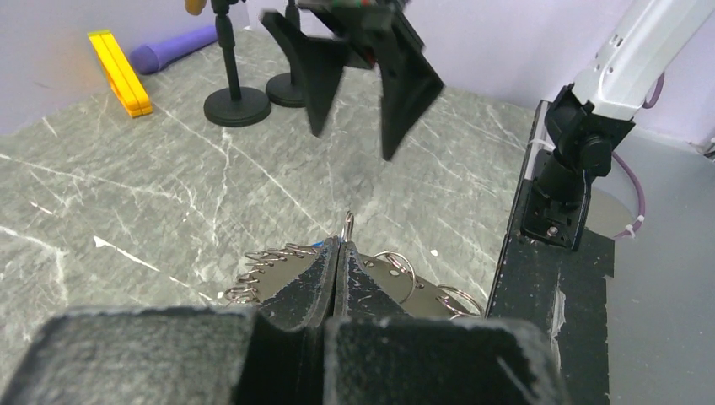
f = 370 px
<question>which of pixel [671, 144] and pixel [601, 95] does the camera see from farther away</question>
<answer>It would be pixel [671, 144].</answer>
<question>which of pixel [588, 356] and pixel [508, 93] does the camera see from farther away</question>
<answer>It would be pixel [508, 93].</answer>
<question>which of pixel [156, 219] and pixel [201, 137] does the camera see from farther away</question>
<answer>It would be pixel [201, 137].</answer>
<question>If you stretched a string from pixel [588, 356] straight to pixel [508, 93], how long would it be, in m?</question>
<answer>About 0.541 m, straight-line.</answer>
<question>Camera distance of pixel [335, 203], in m?</question>
<answer>It's 0.482 m away.</answer>
<question>In the actual world, pixel [671, 144] is how far from pixel [156, 219], in m?</question>
<answer>Around 0.841 m, point to point.</answer>
<question>Measure the straight-line distance from pixel [201, 137] to pixel [601, 95]. Report lengths in m.</question>
<answer>Looks like 0.532 m.</answer>
